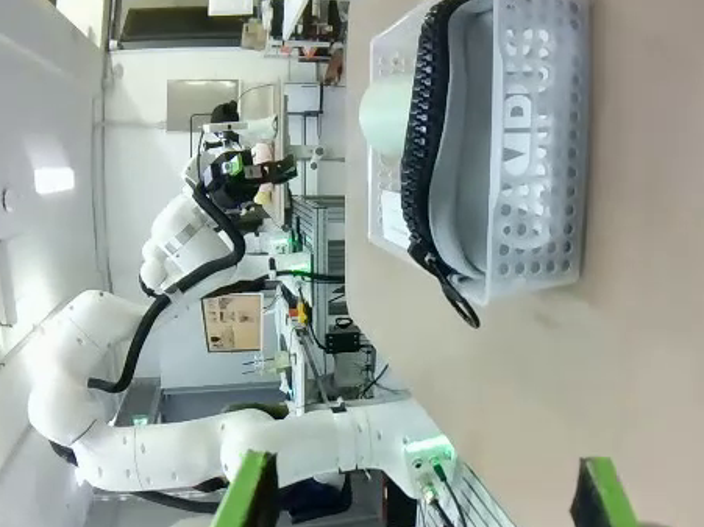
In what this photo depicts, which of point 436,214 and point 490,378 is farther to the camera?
point 490,378

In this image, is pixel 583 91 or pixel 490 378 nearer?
pixel 583 91

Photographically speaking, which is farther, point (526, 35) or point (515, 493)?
point (515, 493)

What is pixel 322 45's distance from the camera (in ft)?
7.44

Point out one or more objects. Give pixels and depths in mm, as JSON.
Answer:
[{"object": "white basket", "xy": [556, 259], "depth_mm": 321}, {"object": "grey pouch", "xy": [467, 142], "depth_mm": 327}]

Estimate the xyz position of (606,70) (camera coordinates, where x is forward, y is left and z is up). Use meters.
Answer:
(0.294, -0.145, 0.113)

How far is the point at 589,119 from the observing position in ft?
1.03

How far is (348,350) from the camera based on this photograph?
1.77 metres

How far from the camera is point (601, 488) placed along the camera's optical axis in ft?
0.35

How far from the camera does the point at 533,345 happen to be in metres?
0.40

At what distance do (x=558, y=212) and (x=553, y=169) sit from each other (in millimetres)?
26

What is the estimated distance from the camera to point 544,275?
0.32 meters

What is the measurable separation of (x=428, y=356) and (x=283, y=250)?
1.24 m

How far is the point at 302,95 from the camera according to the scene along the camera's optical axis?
262.3cm

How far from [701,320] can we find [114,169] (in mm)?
3406

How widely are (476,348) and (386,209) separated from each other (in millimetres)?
148

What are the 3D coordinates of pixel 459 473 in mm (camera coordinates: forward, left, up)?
(787, -157, -308)

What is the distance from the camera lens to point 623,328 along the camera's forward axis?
0.30 meters
